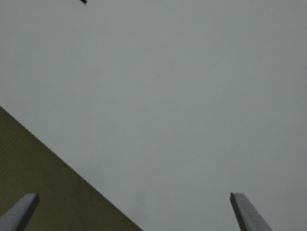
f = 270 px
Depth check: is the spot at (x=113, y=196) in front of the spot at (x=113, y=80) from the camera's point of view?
no
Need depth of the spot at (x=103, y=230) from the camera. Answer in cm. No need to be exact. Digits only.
89
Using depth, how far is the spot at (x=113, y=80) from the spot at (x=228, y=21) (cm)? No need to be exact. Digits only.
16
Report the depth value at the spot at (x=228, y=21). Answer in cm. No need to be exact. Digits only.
33
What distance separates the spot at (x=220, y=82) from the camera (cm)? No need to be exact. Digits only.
35
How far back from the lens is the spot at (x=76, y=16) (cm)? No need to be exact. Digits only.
33
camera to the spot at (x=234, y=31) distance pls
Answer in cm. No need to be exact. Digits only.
33
